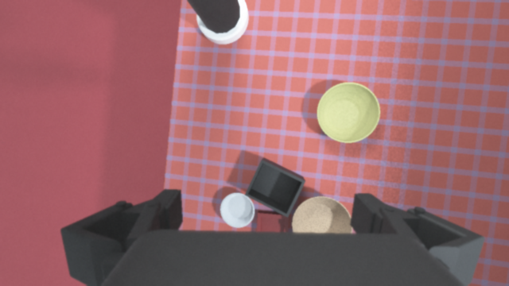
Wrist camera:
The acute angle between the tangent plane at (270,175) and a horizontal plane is 0°.
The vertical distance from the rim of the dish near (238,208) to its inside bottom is 0.7 inches.
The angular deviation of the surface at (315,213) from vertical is 90°.
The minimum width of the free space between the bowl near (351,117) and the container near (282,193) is 3.1 inches.
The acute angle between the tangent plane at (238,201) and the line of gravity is 90°.
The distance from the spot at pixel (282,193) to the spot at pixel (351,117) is 6.9 inches.
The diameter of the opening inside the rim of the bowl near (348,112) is 3.6 inches.
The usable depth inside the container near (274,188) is 1.7 inches.
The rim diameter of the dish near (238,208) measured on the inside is 2.2 inches.
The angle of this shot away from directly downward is 8°.
